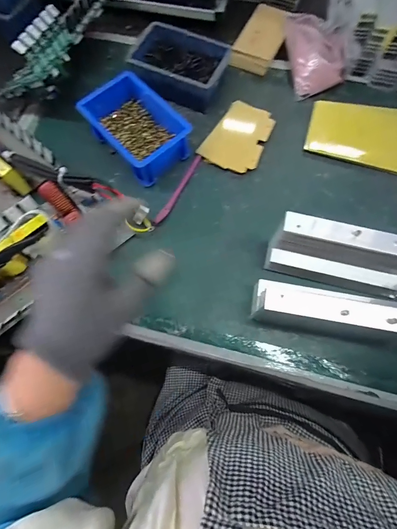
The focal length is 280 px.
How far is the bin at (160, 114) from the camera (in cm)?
40.9
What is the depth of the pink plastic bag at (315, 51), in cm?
45.4
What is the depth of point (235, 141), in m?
0.428
